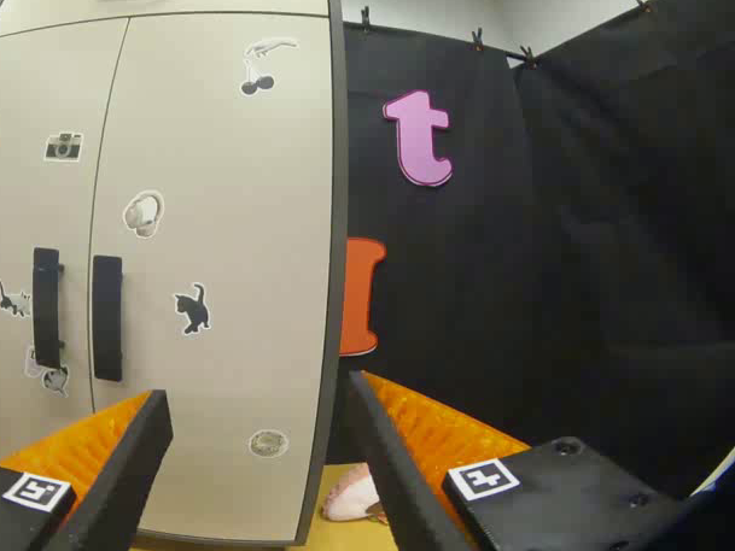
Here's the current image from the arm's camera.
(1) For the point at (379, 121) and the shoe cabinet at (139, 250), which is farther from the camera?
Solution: The point at (379, 121)
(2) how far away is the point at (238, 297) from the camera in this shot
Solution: 37.5 cm
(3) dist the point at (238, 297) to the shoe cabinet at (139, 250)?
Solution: 11.9 cm
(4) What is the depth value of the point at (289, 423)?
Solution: 40.0 cm
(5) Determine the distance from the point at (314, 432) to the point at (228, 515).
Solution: 19.4 cm
